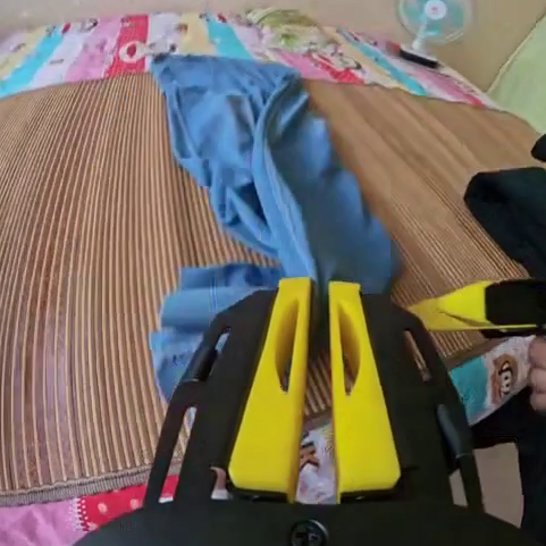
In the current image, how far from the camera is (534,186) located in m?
0.517

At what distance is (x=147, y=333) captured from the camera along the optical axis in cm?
36.0

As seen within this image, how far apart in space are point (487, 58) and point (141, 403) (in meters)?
2.471

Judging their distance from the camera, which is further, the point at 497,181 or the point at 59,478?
the point at 497,181

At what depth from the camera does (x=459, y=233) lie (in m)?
0.549

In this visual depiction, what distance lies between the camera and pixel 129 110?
660 millimetres

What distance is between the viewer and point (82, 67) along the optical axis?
0.820 metres

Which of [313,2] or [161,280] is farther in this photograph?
[313,2]

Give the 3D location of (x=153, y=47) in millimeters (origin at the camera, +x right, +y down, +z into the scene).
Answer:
(-442, -783, 940)

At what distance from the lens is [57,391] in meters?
0.308

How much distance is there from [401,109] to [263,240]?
75.3 centimetres

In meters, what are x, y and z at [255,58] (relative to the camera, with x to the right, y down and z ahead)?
(-0.080, -0.725, 0.961)

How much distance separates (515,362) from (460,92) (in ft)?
4.197

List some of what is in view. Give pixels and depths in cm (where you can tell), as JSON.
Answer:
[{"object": "mat", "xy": [57, 254], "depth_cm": 41.8}, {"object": "jeans", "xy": [273, 175]}]

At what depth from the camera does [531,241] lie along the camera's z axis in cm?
47.3

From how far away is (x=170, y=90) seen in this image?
0.717 metres

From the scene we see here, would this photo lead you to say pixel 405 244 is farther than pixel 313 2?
No

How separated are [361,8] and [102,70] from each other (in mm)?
1324
